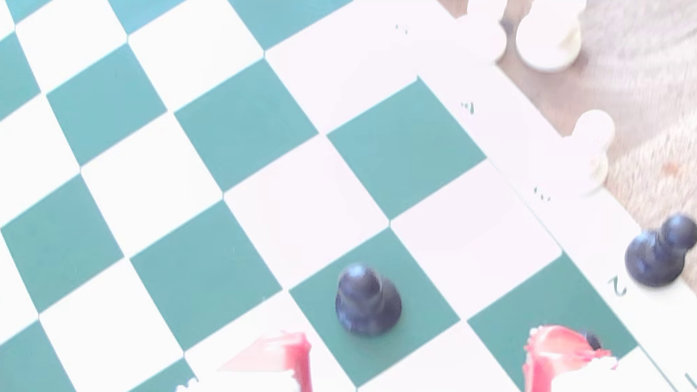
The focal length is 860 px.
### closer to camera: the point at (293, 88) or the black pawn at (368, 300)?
the black pawn at (368, 300)

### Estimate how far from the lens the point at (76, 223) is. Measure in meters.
approximately 0.261 m

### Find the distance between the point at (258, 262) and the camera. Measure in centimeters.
approximately 25.1 cm

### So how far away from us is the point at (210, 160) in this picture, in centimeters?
approximately 26.3 cm

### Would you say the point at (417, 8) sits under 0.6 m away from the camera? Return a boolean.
true

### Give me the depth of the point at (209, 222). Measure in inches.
approximately 10.1 in

